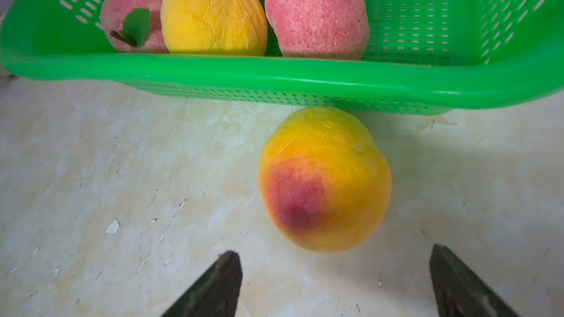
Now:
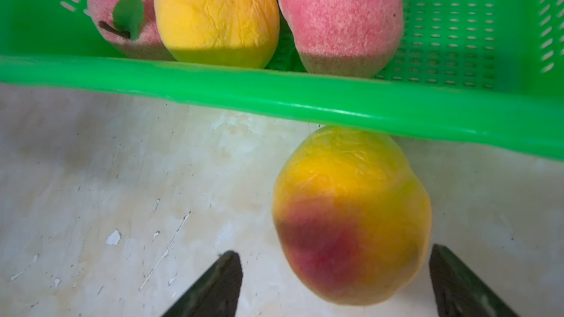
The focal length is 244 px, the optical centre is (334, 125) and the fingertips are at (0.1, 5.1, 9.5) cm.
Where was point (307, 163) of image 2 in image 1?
[285, 133]
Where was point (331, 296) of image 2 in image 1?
[305, 238]
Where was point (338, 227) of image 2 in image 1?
[310, 179]
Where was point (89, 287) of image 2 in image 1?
[88, 273]
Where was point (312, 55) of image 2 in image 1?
[292, 53]
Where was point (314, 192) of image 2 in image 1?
[290, 154]
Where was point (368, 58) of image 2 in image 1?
[338, 55]
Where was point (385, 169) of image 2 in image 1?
[347, 136]
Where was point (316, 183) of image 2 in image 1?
[292, 146]
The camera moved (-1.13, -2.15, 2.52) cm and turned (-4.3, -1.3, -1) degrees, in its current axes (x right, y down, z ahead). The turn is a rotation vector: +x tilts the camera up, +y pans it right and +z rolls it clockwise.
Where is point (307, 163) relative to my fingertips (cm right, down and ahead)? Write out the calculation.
Same point in image 1: (285, 133)
Lens distortion: small
Without the rotation = (285, 133) rotated by (4.3, 1.3, 1) degrees = (291, 114)
Disparity in y = 114 − 163 = -49 px
Pixels from centre = 114 − 125 = -11 px
Depth = (focal length × move down − pixels from centre × move ahead) / disparity = (244 × (-2.15) − (-11) × 2.52) / (-49) = (-524.6 − (-27.72)) / (-49) = -496.88 / (-49) = 10.1 cm
Right of the camera = (x − centre x) × depth / focal length = (307 − 334) × 10.1 / 244 = -1.1 cm
Down from the camera = (y − centre y) × depth / focal length = (163 − 125) × 10.1 / 244 = 1.6 cm
From the fingertips = (right, down, depth) − fingertips = (-1.1, 1.6, 10.1) − (0.1, 5.1, 9.5) = (-1.2, -3.5, 0.6) cm
Between the fingers? no
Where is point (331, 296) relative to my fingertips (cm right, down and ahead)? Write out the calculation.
Same point in image 1: (305, 238)
Lens distortion: small
Without the rotation = (305, 238) rotated by (4.3, 1.3, 1) degrees = (310, 216)
Disparity in y = 216 − 296 = -80 px
Pixels from centre = 216 − 125 = 91 px
Depth = (focal length × move down − pixels from centre × move ahead) / disparity = (244 × (-2.15) − 91 × 2.52) / (-80) = (-524.6 − 229.32) / (-80) = -753.92 / (-80) = 9.4 cm
Right of the camera ≈ -0.1 cm
Down from the camera ≈ 6.2 cm
From the fingertips = (right, down, depth) − fingertips = (-0.1, 6.2, 9.4) − (0.1, 5.1, 9.5) = (-0.2, 1.1, -0.1) cm
Between the fingers? yes
